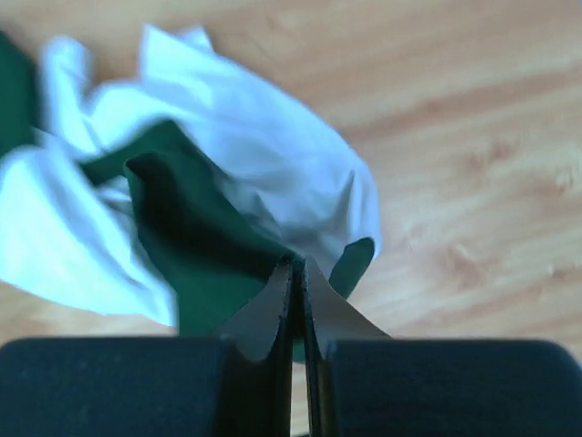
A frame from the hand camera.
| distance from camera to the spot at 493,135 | 351 millimetres. |
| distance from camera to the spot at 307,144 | 356 millimetres. |
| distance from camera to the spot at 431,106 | 354 millimetres. |
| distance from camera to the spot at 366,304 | 367 millimetres. |
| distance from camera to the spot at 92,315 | 387 millimetres. |
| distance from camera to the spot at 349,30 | 356 millimetres. |
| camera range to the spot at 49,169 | 312 millimetres. |
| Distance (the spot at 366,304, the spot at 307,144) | 152 millimetres. |
